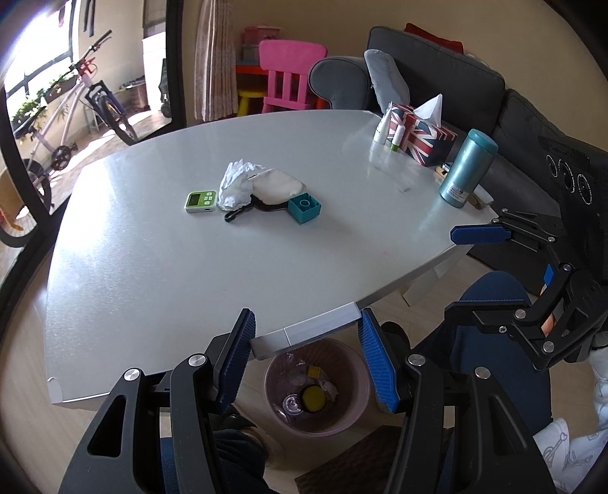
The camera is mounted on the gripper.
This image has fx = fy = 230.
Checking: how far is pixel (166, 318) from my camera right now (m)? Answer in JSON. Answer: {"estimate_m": 0.207}
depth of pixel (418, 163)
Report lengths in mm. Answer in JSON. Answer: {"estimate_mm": 482}
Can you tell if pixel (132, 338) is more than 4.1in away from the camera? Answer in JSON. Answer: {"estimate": true}
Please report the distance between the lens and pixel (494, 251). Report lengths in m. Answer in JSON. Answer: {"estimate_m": 0.868}
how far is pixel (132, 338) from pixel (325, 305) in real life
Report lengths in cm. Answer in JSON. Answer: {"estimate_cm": 21.4}
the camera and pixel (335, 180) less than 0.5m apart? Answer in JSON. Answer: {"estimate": true}
